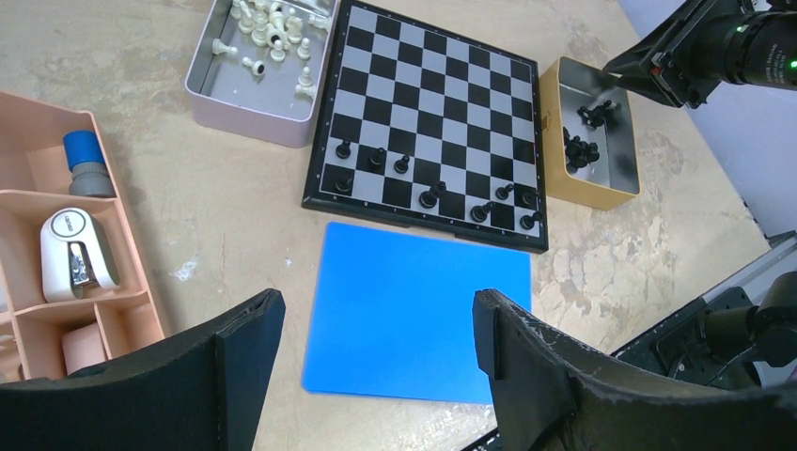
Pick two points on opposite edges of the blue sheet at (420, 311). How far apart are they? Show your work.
Real span: about 15.7 cm
Edges: (407, 398), (432, 240)
Span in the image = sqrt((432 - 407)^2 + (398 - 240)^2) = 160 px
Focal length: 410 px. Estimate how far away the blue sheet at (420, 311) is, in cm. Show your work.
Distance from the camera = focal length * real span / span in the image = 410 * 15.7 / 160 = 40.2 cm
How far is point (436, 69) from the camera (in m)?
0.501
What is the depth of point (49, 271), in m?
0.278
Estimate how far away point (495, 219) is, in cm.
45.5
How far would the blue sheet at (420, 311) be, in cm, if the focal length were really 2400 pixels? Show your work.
Distance from the camera = focal length * real span / span in the image = 2400 * 15.7 / 160 = 235.5 cm
